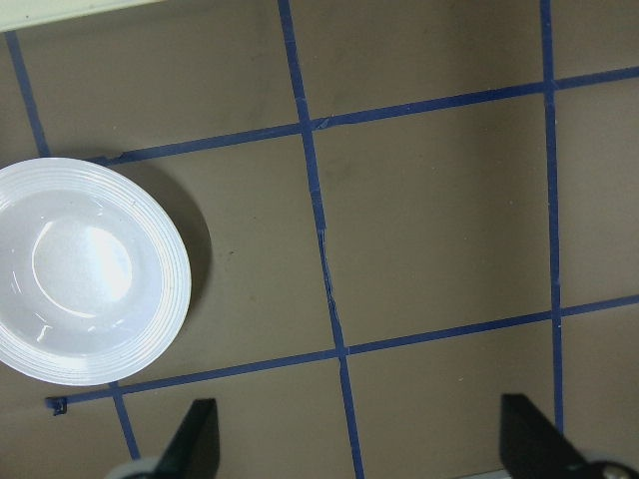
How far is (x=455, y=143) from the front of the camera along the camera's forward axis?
454 millimetres

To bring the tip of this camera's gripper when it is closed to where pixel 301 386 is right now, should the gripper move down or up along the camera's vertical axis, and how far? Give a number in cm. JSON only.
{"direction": "down", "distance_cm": 10.4}

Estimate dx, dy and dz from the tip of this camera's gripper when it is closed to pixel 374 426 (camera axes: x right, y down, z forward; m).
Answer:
(0.049, 0.155, 0.367)

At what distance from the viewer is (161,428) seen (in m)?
0.514

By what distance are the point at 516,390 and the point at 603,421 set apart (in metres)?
0.120

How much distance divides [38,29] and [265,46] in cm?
20.1

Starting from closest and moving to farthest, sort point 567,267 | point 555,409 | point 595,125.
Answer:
point 595,125 < point 567,267 < point 555,409

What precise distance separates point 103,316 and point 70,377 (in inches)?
2.62

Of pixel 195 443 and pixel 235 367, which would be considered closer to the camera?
pixel 195 443

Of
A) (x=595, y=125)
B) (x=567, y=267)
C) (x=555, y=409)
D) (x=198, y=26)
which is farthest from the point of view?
(x=555, y=409)

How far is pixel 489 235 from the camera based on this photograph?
1.571 ft

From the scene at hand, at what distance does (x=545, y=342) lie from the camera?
20.19 inches

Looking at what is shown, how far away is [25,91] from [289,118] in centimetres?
24.1

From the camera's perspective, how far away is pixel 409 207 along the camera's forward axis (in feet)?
1.533

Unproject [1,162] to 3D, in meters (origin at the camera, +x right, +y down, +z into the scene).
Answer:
(-0.303, -0.073, 0.437)

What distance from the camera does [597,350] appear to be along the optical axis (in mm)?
519

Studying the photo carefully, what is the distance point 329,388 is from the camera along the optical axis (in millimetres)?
513

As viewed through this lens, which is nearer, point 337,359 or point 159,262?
point 159,262

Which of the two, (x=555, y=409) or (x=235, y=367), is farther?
(x=555, y=409)

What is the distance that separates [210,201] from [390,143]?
18.5 cm

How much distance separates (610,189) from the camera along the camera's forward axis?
0.474 metres

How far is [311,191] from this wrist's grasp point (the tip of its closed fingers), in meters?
0.317

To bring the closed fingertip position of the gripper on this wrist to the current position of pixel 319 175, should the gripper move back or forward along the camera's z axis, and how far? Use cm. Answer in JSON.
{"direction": "forward", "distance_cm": 29.5}

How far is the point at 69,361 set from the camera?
45.9 cm

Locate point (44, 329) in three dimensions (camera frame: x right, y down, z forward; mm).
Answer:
(-275, 90, 459)

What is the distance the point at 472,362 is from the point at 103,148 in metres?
0.441

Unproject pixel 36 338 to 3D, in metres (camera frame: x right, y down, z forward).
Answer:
(-0.281, 0.098, 0.456)
